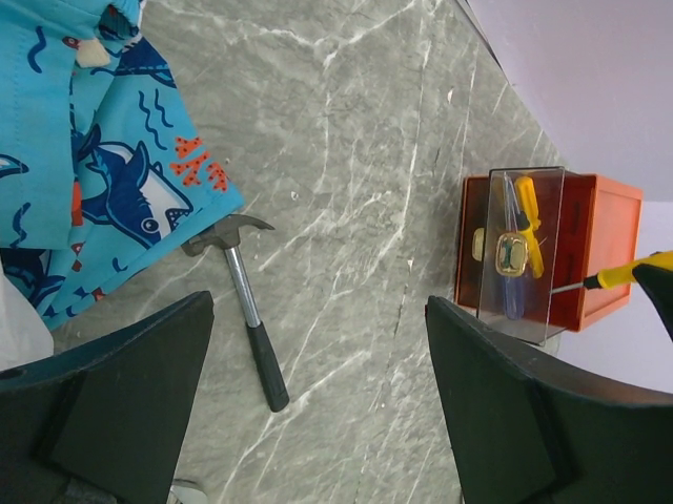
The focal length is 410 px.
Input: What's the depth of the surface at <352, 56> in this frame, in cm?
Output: 36.0 cm
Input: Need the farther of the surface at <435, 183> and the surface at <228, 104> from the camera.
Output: the surface at <435, 183>
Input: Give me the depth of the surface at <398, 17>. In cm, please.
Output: 39.6 cm
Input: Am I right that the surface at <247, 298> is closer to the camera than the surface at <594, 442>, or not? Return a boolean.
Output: false
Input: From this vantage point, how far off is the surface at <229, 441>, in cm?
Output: 31.7 cm
